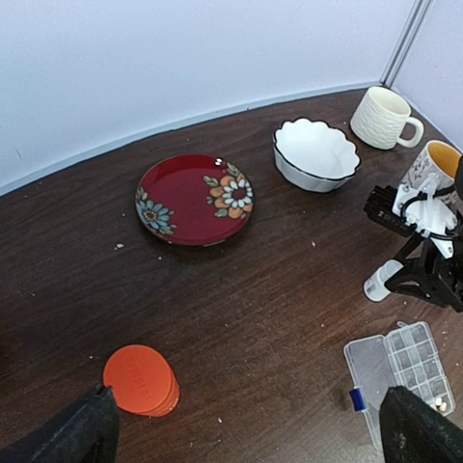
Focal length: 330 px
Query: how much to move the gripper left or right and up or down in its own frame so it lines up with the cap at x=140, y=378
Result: Left by 8.0 cm, down by 9.1 cm
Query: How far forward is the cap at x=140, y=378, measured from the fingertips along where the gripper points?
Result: 8.9 cm
